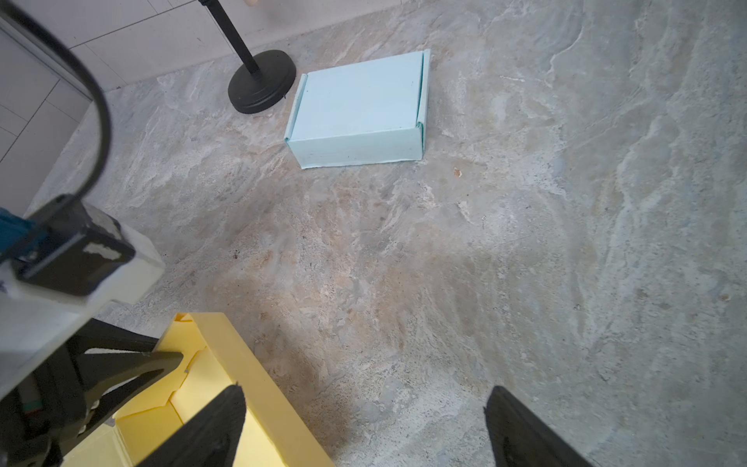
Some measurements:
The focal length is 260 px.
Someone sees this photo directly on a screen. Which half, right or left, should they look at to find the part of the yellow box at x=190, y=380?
left

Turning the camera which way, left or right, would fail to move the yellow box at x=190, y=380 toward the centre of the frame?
right

